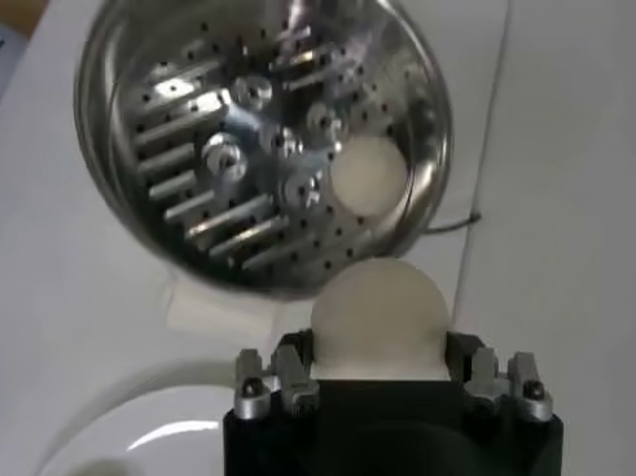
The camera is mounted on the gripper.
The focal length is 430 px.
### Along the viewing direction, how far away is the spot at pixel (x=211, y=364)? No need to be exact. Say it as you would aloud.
five hundred one millimetres

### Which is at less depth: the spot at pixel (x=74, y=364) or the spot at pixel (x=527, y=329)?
the spot at pixel (x=74, y=364)

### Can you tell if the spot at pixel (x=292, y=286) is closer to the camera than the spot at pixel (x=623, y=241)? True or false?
true

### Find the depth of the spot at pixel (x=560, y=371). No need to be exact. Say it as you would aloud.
five hundred eighty-one millimetres

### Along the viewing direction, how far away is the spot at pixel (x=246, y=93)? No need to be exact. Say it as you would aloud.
four hundred seven millimetres

